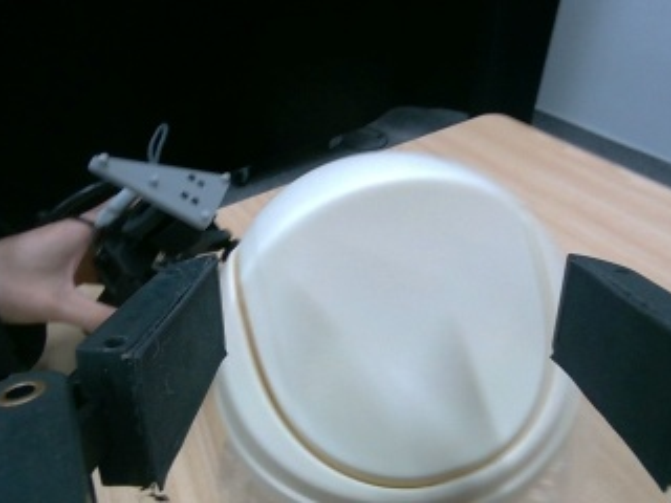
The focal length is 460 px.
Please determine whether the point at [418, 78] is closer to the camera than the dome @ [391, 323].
No.
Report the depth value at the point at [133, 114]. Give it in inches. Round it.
Looks like 49 inches.
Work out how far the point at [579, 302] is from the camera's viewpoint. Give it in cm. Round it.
9 centimeters or so.
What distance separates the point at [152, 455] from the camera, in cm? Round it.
About 7 centimeters.
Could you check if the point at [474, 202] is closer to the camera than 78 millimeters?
No.
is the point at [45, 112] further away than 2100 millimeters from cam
No.
